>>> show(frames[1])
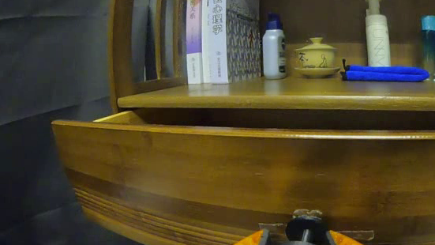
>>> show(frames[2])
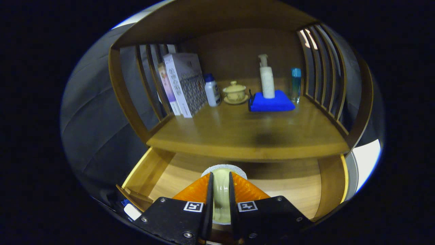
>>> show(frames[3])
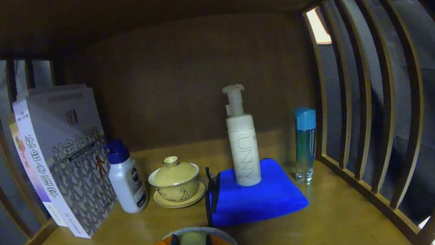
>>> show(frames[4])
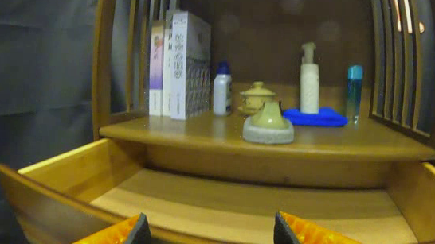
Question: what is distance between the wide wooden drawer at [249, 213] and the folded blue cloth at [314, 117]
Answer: roughly 253 millimetres

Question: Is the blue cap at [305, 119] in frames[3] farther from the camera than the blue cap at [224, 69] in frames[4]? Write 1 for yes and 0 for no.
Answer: 0

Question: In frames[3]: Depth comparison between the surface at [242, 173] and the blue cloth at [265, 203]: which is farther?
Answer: the surface at [242, 173]

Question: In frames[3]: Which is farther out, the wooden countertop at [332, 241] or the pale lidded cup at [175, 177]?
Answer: the pale lidded cup

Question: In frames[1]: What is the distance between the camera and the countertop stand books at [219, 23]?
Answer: roughly 401 millimetres

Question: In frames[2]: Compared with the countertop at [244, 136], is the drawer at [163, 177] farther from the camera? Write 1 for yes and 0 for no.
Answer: 1

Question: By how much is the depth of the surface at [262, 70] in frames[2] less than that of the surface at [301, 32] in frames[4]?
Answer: 315 millimetres

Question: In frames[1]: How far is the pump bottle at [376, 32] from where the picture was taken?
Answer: roughly 384 millimetres

